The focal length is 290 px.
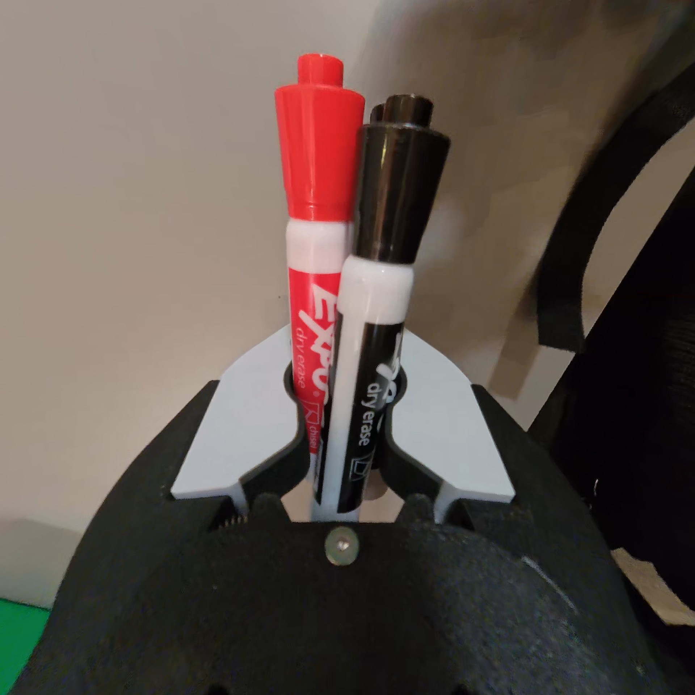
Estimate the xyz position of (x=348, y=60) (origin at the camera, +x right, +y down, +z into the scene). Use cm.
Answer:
(0.1, -11.9, 12.1)

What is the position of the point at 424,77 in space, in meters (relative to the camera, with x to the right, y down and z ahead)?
(0.033, -0.114, 0.123)

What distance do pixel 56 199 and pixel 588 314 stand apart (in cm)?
27.2

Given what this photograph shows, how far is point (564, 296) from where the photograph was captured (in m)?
0.15

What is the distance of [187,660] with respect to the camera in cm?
3.9

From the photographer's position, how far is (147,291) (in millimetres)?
149

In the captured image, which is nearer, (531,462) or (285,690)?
(285,690)

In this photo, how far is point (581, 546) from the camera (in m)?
0.05

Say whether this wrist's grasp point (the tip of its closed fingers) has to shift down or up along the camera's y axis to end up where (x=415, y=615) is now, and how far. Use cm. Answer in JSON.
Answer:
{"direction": "down", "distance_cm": 4.8}

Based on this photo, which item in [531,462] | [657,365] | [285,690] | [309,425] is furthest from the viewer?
[657,365]

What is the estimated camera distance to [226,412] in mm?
82

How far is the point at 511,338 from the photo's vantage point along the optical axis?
0.16m

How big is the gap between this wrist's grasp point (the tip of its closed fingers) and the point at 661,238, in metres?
0.24

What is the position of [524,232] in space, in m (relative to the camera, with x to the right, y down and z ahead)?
(0.088, -0.057, 0.145)

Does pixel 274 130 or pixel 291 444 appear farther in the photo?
pixel 274 130

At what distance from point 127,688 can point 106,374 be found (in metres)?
0.17

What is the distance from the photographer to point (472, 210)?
141 mm

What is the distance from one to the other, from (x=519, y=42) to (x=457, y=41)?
0.03m

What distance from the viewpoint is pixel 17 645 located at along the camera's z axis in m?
0.20

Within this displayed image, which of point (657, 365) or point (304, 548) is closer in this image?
point (304, 548)

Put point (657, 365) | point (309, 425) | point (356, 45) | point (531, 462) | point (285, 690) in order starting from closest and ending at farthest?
point (285, 690)
point (531, 462)
point (309, 425)
point (356, 45)
point (657, 365)

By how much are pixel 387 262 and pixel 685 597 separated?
307 millimetres

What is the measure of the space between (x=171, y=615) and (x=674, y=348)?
28.4 cm

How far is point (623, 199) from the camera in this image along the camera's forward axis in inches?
5.56

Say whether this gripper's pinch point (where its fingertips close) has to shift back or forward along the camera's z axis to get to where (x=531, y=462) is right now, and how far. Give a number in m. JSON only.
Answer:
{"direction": "back", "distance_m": 0.076}

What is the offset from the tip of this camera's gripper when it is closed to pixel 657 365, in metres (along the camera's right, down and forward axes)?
(0.214, 0.021, 0.055)

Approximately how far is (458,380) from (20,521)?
0.970 ft
